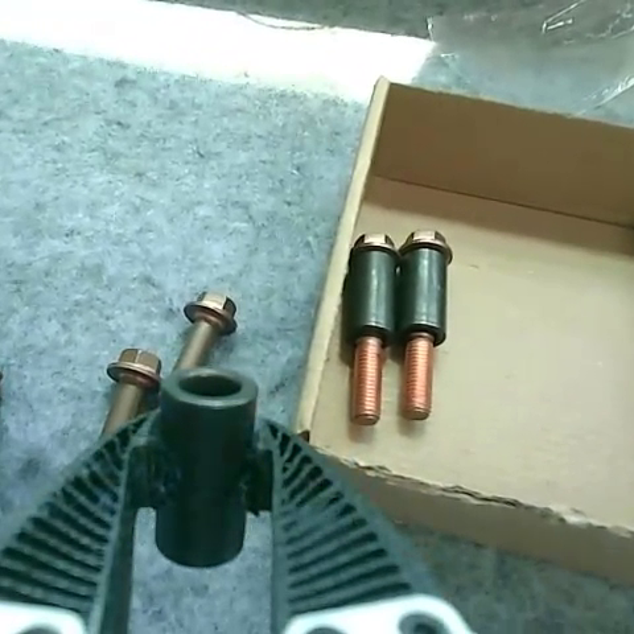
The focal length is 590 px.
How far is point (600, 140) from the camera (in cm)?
23.0
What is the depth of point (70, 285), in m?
0.237
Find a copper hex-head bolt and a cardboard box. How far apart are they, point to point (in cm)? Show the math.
Copper hex-head bolt: at (425, 251), depth ≈ 22.7 cm
Cardboard box: at (526, 458), depth ≈ 20.3 cm
Difference in the image plane ≈ 7.8 cm
Depth difference = 22.7 − 20.3 = 2.4 cm
Straight-line distance = √(difference in the image plane² + depth difference²) = √(7.8² + 2.4²) = 8.2 cm
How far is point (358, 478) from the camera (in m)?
0.160
